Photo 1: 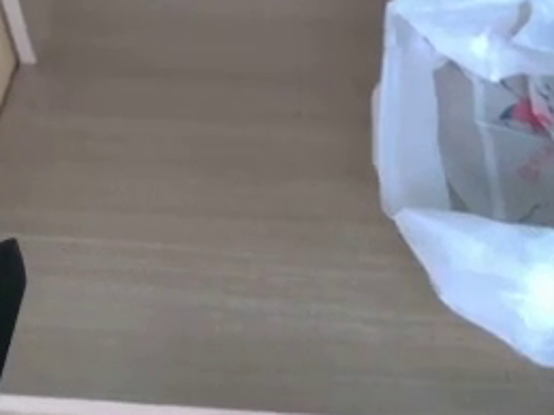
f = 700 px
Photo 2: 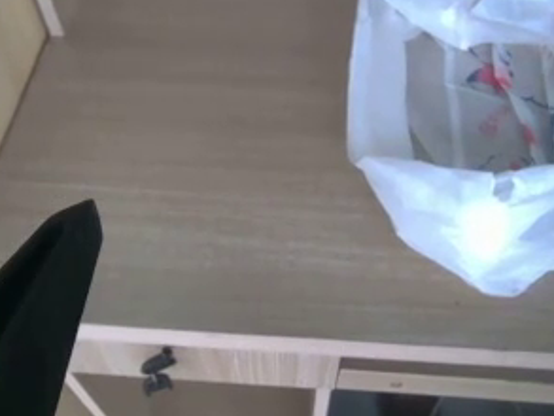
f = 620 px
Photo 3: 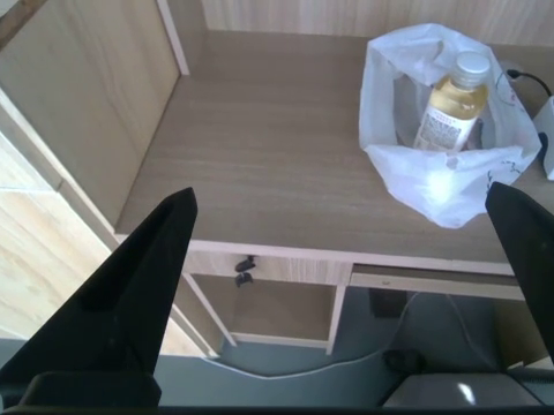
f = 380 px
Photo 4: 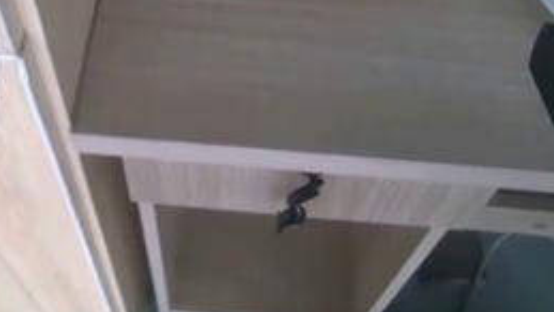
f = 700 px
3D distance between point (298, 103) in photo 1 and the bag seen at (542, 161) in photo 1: 0.210 m.
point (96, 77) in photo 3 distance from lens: 0.466 m.
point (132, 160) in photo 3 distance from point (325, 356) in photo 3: 0.806 m.
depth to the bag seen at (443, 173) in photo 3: 0.421 m.
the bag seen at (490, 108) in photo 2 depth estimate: 0.608 m.
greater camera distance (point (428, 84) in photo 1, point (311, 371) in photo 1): Point (428, 84) in photo 1.
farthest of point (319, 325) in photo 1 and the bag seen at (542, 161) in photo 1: The bag seen at (542, 161) in photo 1.
